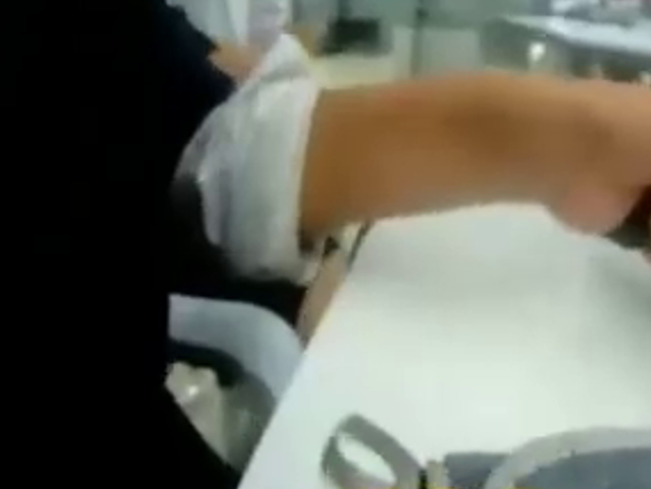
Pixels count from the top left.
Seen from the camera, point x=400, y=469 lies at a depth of 14.1 cm.
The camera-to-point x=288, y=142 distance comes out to 22.7 cm.
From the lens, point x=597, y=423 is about 14.6 cm away.
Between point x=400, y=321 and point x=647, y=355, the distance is 11.2 cm.
